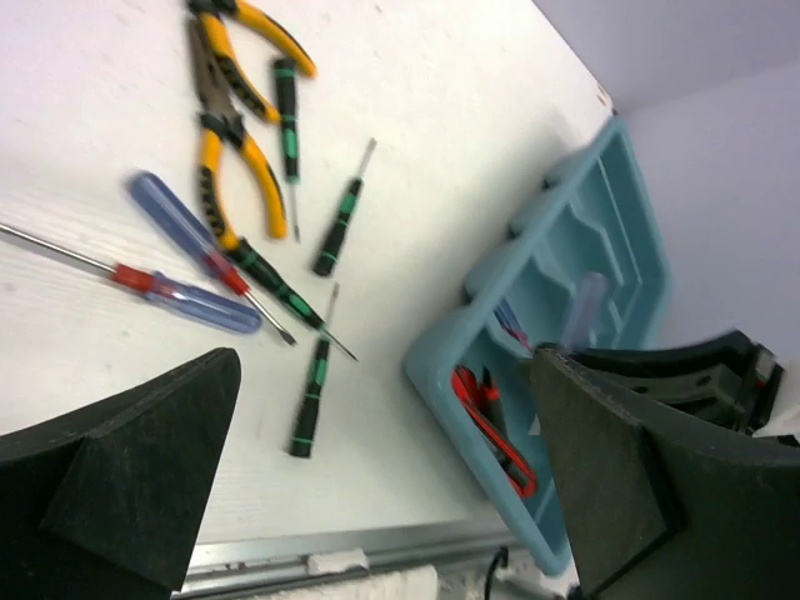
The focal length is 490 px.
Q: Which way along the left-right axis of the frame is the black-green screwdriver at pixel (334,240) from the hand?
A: left
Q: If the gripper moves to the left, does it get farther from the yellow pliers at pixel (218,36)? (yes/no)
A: no
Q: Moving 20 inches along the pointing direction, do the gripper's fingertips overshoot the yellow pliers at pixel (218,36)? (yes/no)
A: yes
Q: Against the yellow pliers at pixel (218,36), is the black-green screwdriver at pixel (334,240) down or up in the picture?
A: down
